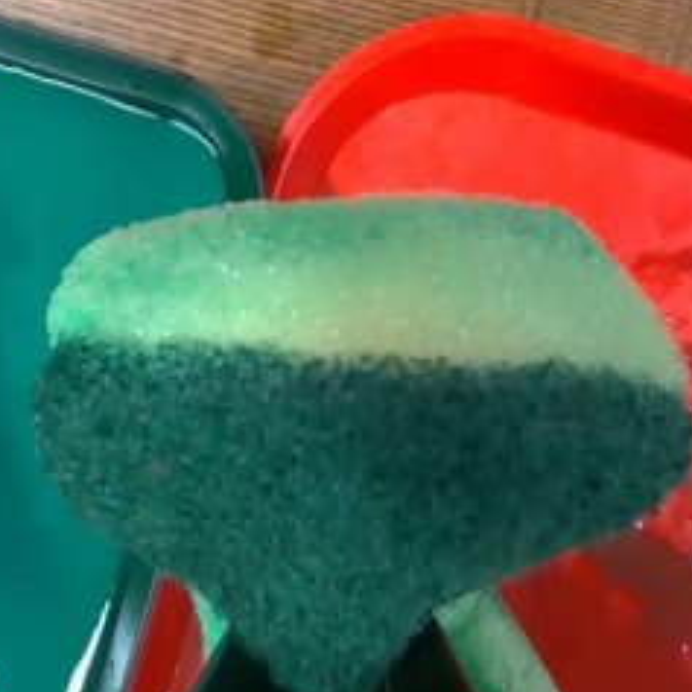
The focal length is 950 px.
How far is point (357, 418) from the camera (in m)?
0.071
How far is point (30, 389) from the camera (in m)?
0.216
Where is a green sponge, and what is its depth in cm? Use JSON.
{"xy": [360, 404], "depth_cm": 7.0}
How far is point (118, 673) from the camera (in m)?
0.225
